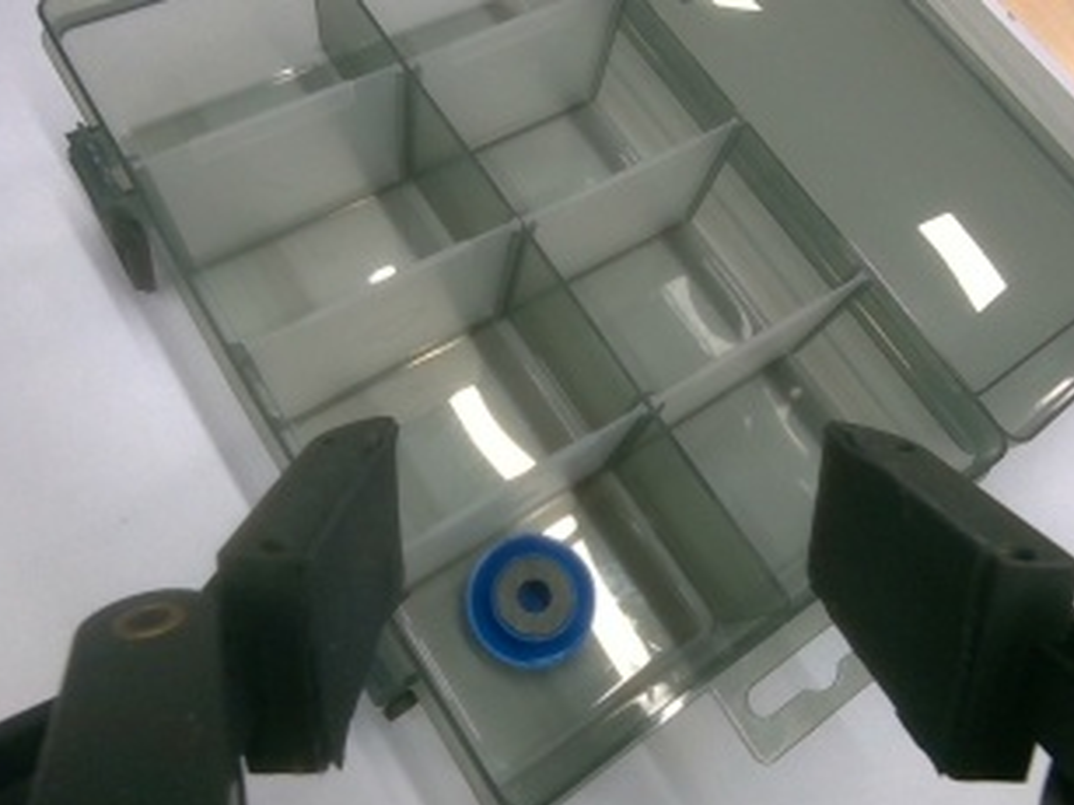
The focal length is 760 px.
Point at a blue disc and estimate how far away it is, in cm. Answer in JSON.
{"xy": [530, 586], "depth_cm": 17.0}
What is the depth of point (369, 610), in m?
0.084
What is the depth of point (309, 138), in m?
0.173
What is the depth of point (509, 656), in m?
0.162
